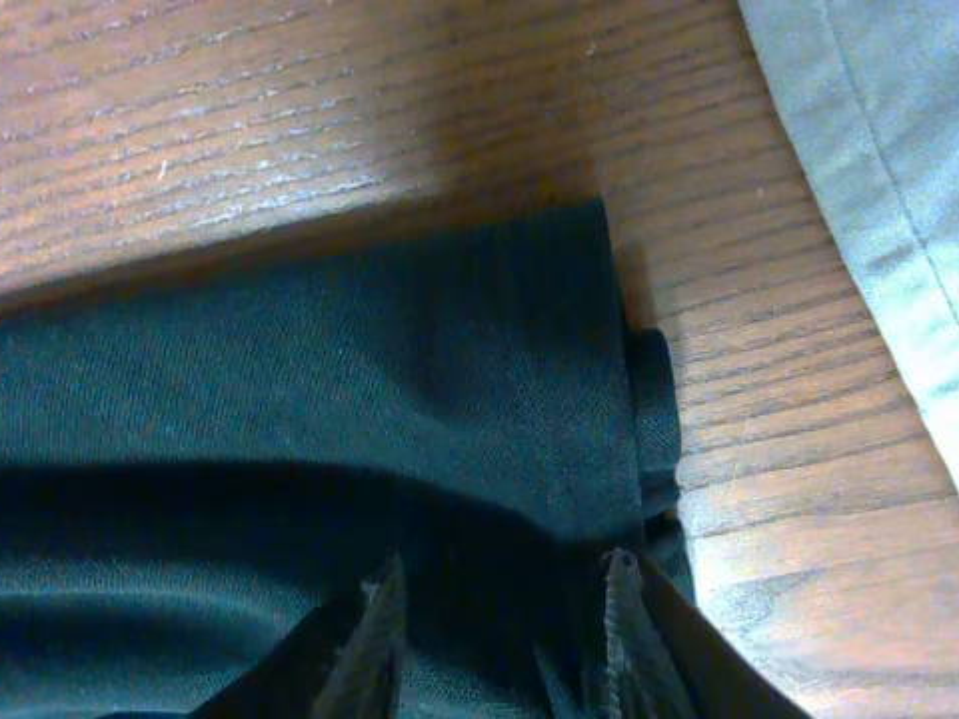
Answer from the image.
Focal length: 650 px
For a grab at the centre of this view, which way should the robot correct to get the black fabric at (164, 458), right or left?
left
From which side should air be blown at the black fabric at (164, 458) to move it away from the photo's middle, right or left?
right
